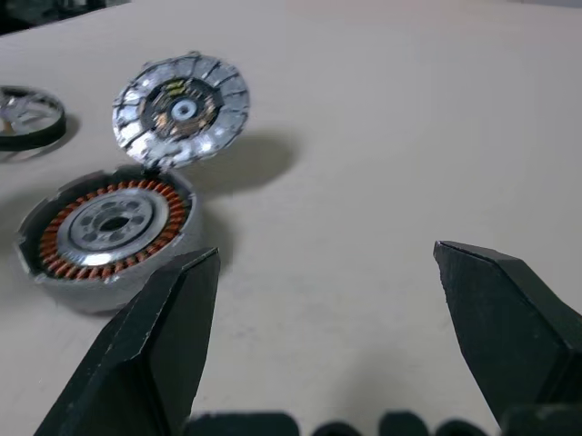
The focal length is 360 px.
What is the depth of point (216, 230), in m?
0.22
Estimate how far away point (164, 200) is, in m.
0.21
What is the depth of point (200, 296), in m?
0.09
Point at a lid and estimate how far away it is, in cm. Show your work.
Location: (183, 111)
Endpoints: (114, 127), (249, 93)
Size in pixels = √((249 - 114)² + (127 - 93)²) = 139 px
Real size ≈ 9.3 cm
Distance = focal length · real size / size in pixels = 360 · 9.3 / 139 = 24.1 cm
